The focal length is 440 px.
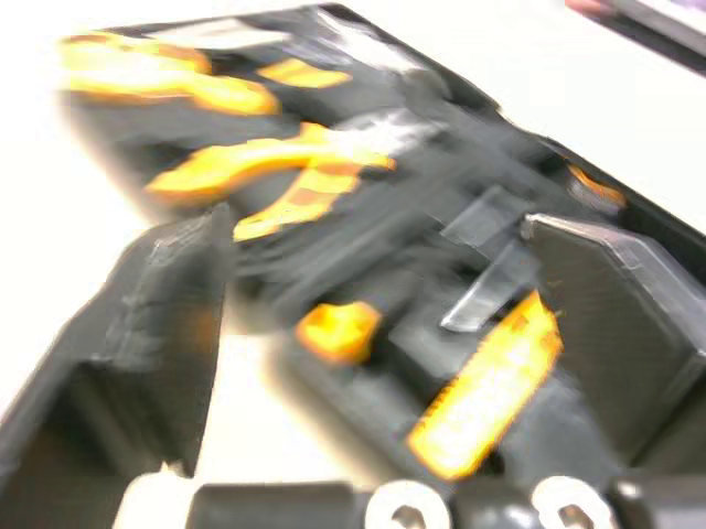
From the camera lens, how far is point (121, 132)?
0.21m

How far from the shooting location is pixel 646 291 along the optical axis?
63mm

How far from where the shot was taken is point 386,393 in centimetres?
13.5

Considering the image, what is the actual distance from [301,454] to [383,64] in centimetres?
26.2

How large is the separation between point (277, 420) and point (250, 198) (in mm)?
88

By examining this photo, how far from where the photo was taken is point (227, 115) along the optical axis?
0.22m

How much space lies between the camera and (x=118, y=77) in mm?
231

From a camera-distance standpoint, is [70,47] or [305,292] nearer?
[305,292]

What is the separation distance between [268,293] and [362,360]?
40 mm

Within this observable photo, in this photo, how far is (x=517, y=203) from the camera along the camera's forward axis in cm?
22.3

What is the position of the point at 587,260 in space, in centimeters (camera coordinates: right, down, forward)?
(4.0, -0.1, 7.5)

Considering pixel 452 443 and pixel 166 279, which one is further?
pixel 452 443

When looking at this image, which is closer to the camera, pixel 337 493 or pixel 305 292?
pixel 337 493

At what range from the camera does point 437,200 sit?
0.21m

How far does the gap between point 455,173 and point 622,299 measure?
0.552 feet

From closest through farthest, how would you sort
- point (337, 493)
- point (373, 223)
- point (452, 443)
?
point (337, 493), point (452, 443), point (373, 223)

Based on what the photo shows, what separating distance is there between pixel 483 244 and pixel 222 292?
0.14 m

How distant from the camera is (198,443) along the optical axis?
0.247 feet

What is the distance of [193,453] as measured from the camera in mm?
72

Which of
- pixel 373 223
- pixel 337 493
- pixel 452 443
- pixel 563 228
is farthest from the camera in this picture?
pixel 373 223

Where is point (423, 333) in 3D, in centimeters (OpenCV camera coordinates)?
(2.4, 2.4, 15.1)

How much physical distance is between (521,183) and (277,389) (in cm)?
17.1

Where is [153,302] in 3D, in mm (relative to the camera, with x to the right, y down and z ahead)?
(-28, 6, 61)
